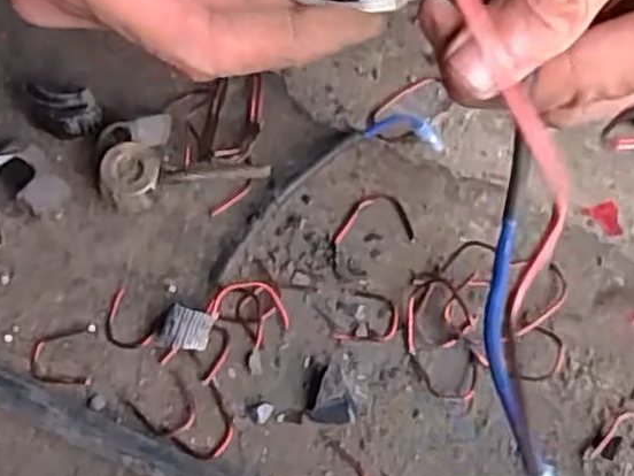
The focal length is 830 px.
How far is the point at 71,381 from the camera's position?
0.284 meters

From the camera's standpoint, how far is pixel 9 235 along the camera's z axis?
307 millimetres

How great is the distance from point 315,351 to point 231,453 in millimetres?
44

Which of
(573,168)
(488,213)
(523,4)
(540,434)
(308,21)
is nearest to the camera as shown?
(523,4)

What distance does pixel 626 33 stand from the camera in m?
0.195

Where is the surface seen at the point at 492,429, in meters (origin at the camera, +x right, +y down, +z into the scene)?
(0.057, 0.062, 0.271)

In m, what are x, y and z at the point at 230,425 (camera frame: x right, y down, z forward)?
(-0.029, 0.063, 0.276)

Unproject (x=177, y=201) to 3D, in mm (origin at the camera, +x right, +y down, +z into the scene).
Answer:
(-52, -14, 308)

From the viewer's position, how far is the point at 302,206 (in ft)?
0.997

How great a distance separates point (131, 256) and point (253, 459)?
0.086 metres

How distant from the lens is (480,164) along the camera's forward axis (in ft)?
1.190

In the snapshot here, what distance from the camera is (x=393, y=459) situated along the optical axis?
0.269 metres

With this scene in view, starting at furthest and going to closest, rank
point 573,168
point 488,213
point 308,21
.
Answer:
1. point 573,168
2. point 488,213
3. point 308,21

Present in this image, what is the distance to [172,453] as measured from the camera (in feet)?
0.863

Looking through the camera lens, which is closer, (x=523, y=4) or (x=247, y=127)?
(x=523, y=4)

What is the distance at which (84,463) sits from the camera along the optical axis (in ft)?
0.901

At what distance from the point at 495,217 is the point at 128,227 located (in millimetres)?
134

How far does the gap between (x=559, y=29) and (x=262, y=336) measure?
0.144m

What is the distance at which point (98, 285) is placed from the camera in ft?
0.977

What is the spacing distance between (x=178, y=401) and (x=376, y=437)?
0.068 metres

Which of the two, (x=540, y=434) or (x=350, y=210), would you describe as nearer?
(x=540, y=434)

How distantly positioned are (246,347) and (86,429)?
0.195 ft
